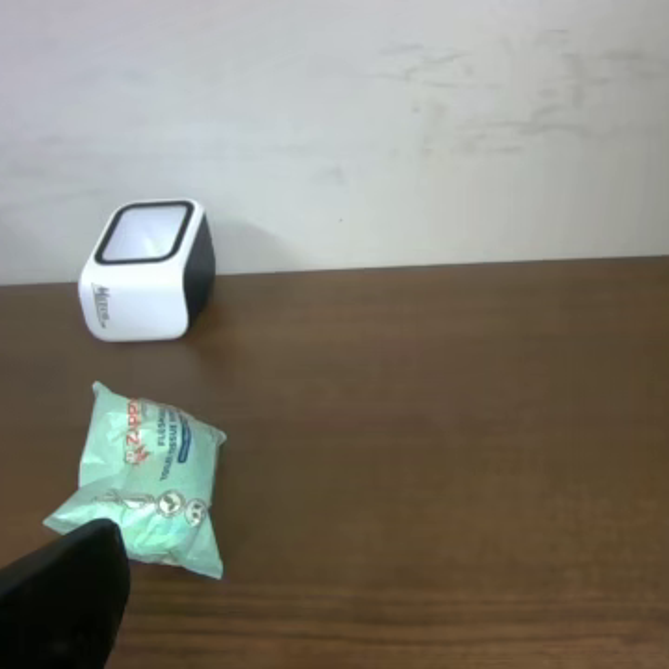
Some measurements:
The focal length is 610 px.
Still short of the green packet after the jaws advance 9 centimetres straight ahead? yes
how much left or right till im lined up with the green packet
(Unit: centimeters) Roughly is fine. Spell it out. fourteen centimetres to the left
